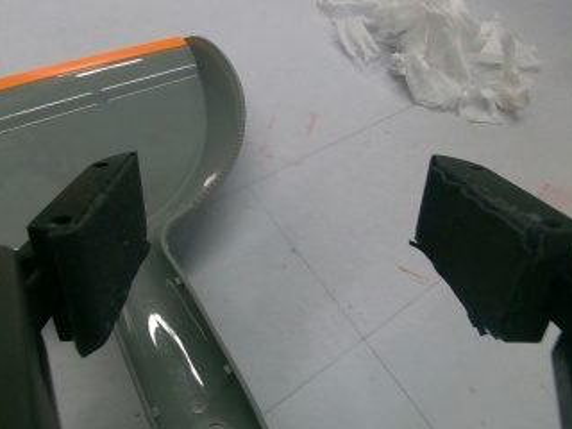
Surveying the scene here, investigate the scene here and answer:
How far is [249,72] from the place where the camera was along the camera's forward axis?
233mm

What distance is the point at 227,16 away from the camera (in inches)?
10.18

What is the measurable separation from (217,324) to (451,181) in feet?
0.345

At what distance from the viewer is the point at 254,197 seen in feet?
0.620

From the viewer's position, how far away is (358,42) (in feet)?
0.883

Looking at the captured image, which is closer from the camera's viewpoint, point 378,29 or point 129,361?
point 129,361

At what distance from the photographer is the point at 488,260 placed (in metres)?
0.084

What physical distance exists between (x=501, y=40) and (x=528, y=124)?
0.081 m

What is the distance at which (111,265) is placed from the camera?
0.266 feet

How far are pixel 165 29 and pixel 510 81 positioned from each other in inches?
8.95

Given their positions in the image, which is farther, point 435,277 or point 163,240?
point 435,277

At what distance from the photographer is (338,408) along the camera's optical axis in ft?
0.465

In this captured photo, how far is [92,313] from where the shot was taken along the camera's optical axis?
0.241 feet

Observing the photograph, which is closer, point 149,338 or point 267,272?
point 149,338

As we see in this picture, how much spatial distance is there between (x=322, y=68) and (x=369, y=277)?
0.142m

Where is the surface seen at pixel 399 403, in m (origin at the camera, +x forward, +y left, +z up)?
(0.147, -0.042, -0.070)

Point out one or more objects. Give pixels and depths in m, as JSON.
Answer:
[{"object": "pan", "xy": [43, 170], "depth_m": 0.175}]

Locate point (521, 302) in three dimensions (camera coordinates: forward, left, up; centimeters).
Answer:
(7.8, -4.5, -1.7)
